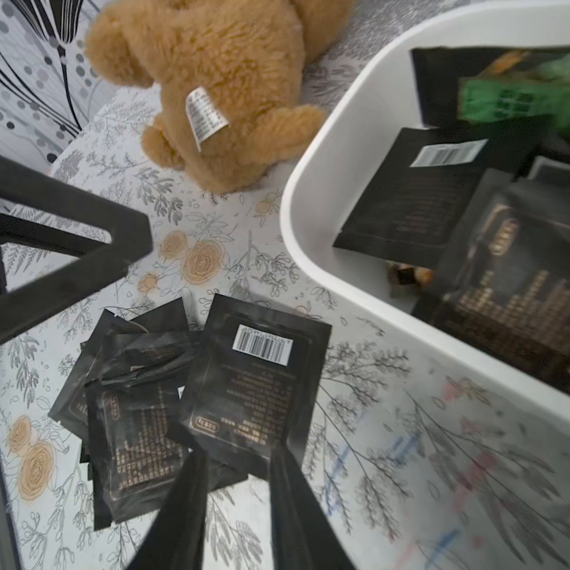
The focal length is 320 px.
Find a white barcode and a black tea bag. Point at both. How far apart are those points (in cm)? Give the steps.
White barcode: at (263, 345), depth ≈ 20.1 cm
Black tea bag: at (247, 402), depth ≈ 18.9 cm
Difference in the image plane ≈ 3.1 cm
Depth difference = 20.1 − 18.9 = 1.2 cm
Total distance = √(difference in the image plane² + depth difference²) = √(3.1² + 1.2²) = 3.3 cm
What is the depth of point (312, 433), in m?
0.178
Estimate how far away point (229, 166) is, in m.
0.228
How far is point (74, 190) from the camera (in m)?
0.111
